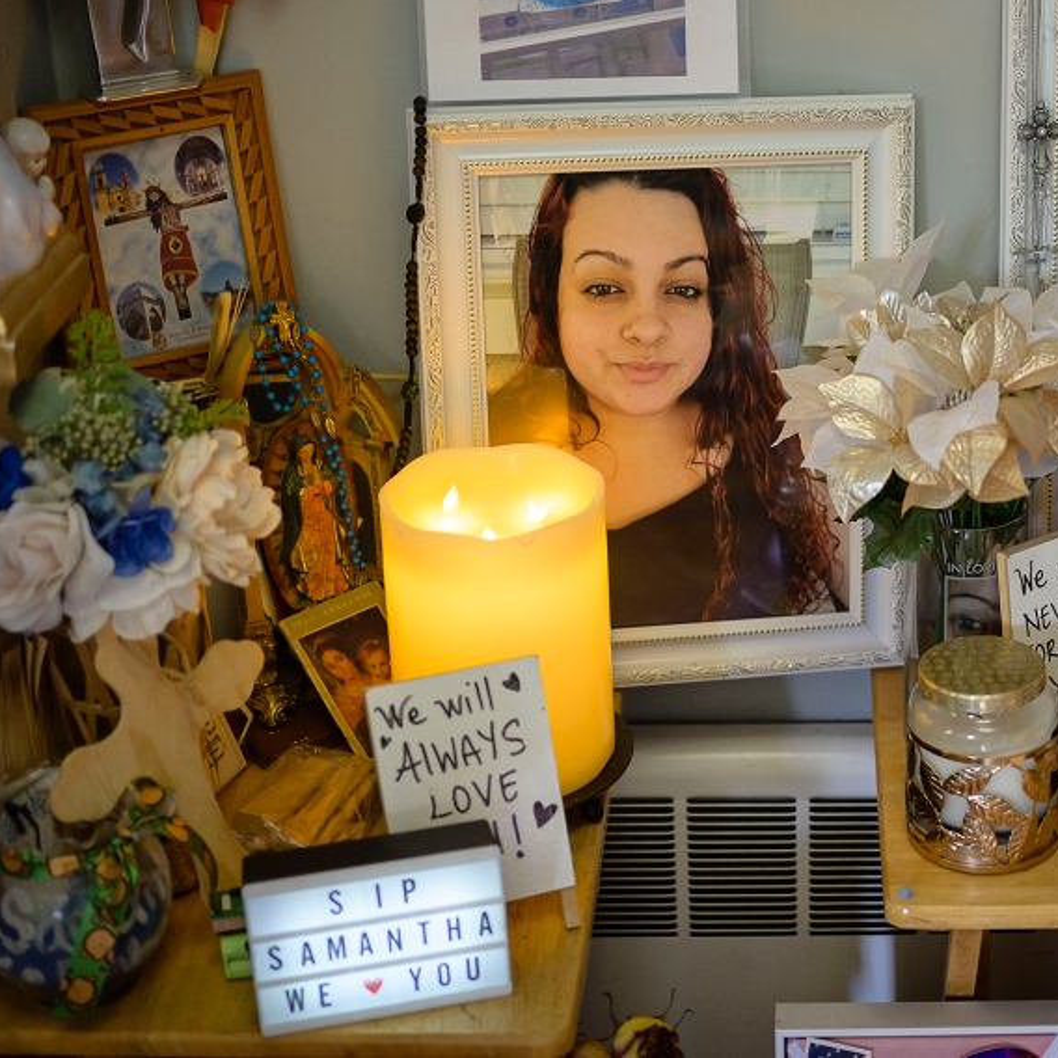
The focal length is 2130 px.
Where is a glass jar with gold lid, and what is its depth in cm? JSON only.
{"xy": [984, 757], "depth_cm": 132.5}
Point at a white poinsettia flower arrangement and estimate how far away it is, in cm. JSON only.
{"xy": [969, 393], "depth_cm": 134.2}
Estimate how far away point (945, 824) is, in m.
1.352
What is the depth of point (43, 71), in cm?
143.9
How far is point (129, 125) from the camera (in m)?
1.428
